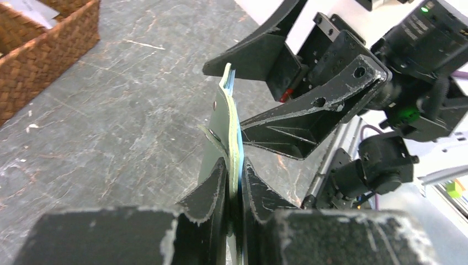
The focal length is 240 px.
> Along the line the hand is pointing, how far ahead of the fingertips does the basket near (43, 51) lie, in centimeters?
14.9cm
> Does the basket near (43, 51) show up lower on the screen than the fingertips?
No
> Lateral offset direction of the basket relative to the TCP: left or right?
Left
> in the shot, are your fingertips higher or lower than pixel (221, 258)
Higher
